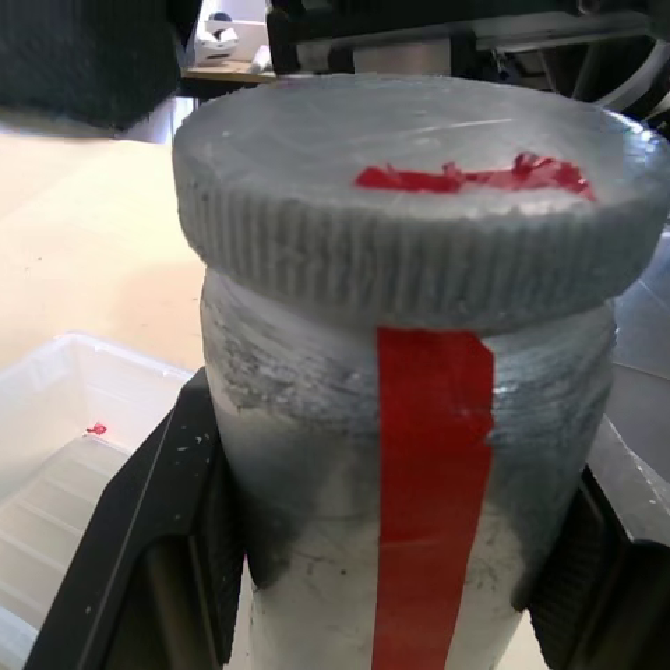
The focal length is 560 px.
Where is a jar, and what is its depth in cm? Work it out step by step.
Position in the image: (416, 518)
Opposite edges: (207, 372), (610, 372)
Size in pixels = 610 - 207 = 403 px
Actual size ≈ 4.4 cm
Distance from the camera = focal length * actual size / size in pixels = 560 * 4.4 / 403 = 6.1 cm
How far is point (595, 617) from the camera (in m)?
0.061
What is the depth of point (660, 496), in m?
0.062
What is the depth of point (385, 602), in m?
0.063
